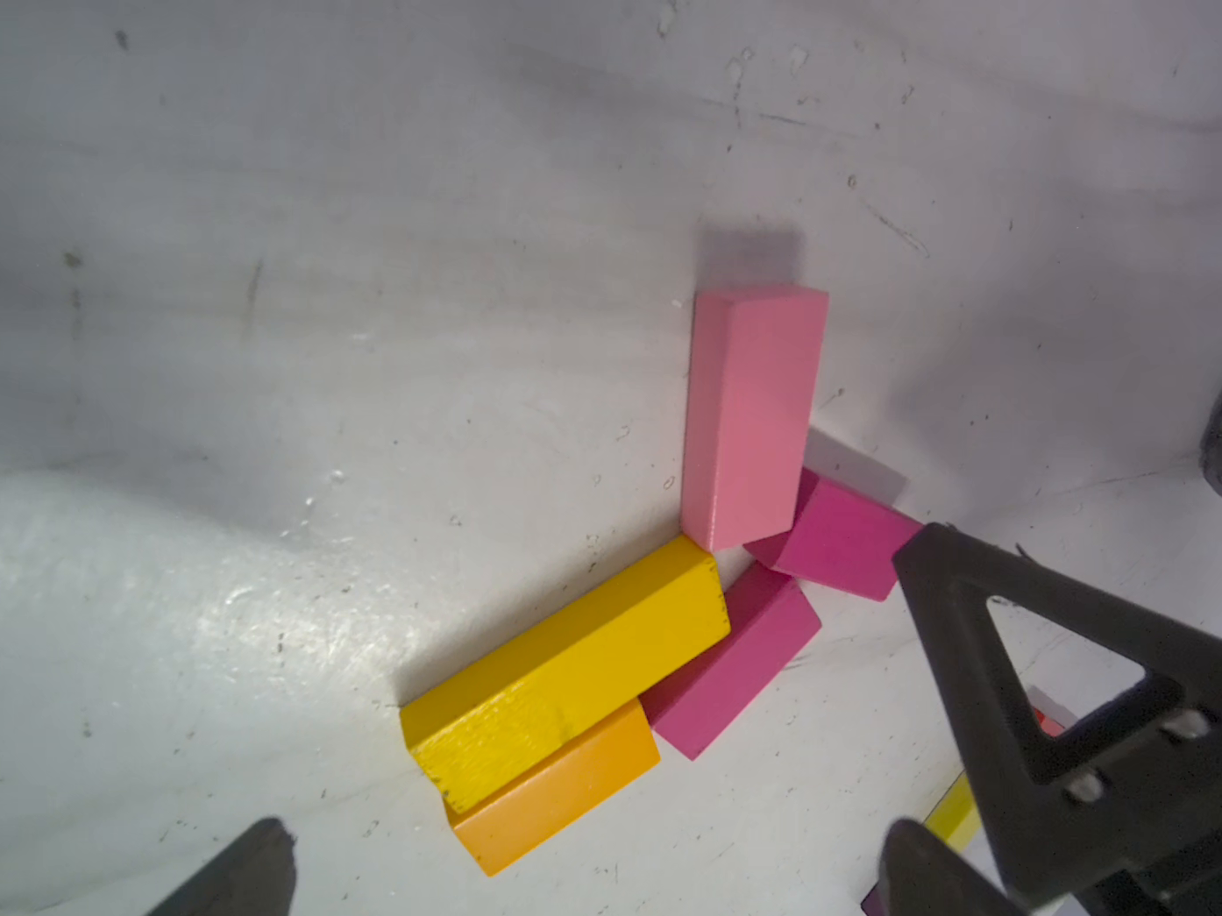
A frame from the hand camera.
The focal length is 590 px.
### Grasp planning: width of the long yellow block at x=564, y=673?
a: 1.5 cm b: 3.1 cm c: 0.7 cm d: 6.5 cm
b: 3.1 cm

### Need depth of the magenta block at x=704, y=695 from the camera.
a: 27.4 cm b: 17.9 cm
b: 17.9 cm

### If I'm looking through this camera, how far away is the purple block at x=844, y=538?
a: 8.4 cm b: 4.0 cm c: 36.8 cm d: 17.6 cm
d: 17.6 cm

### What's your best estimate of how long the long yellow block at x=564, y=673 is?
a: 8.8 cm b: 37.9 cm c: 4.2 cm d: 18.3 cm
a: 8.8 cm

